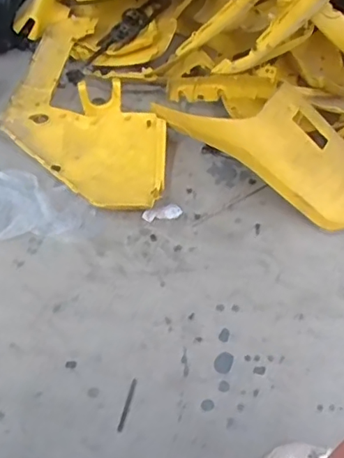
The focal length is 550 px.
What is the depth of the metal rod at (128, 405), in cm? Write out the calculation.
Opposite edges: (135, 378), (119, 432)
True size: about 9.5 cm
Size in the image = sqrt((135 - 119)^2 + (432 - 378)^2) = 56 px
Distance = focal length * true size / size in the image = 550 * 9.5 / 56 = 93.3 cm
